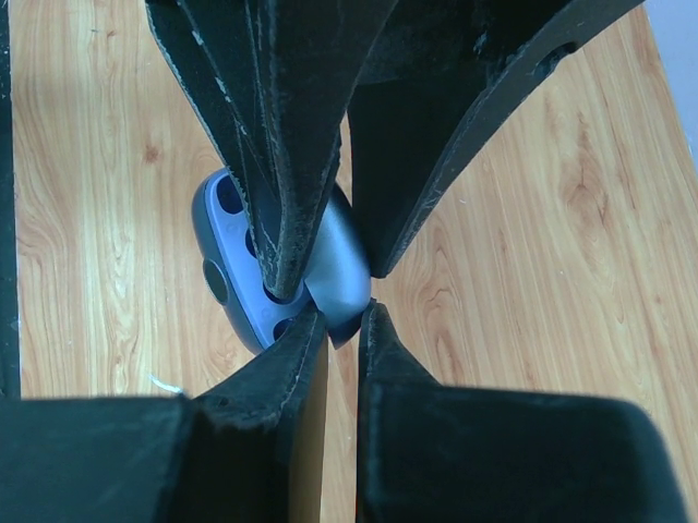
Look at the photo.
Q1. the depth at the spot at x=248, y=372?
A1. 9.0 cm.

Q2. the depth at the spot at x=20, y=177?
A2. 41.2 cm.

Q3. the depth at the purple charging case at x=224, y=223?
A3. 13.7 cm.

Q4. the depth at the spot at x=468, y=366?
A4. 44.1 cm.

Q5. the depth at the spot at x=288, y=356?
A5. 9.7 cm.

